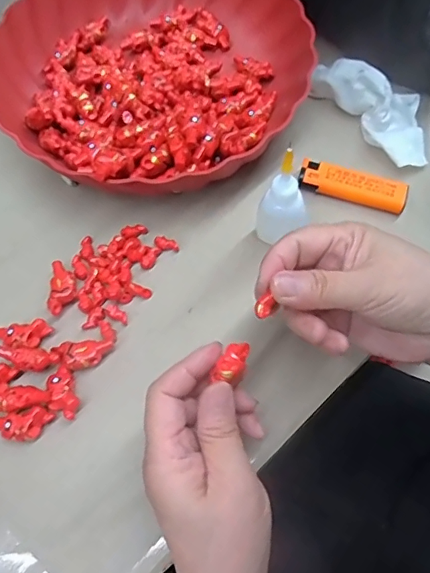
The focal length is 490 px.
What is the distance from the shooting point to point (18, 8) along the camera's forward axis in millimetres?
408

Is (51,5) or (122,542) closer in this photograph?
(122,542)

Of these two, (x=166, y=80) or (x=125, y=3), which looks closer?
(x=166, y=80)

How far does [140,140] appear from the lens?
34.8 cm

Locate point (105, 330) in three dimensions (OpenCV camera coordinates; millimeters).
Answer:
(-72, 29, 322)

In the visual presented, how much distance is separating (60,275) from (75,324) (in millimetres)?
36

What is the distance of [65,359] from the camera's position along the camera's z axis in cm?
30.5

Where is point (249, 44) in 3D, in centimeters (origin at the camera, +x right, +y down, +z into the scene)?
(3.1, -21.2, 43.2)

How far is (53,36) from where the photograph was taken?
43.2cm

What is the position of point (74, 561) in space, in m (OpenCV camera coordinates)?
(-0.079, 0.154, 0.270)

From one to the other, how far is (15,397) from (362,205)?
27.1cm

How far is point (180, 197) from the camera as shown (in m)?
0.37

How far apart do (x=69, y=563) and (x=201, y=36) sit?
16.26 inches

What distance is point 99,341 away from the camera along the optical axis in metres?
0.32

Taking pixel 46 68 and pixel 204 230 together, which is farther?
pixel 46 68

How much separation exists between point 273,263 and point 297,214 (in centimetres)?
6.7

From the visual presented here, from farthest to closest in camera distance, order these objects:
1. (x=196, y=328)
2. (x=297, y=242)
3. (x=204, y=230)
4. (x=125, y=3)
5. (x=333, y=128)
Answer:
1. (x=125, y=3)
2. (x=333, y=128)
3. (x=204, y=230)
4. (x=196, y=328)
5. (x=297, y=242)

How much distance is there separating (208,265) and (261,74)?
175mm

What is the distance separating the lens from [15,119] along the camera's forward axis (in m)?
0.38

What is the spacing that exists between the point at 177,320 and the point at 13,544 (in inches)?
6.31

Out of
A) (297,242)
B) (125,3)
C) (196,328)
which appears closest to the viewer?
(297,242)

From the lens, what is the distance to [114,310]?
32.6 cm

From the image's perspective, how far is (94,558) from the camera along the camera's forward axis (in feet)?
0.89
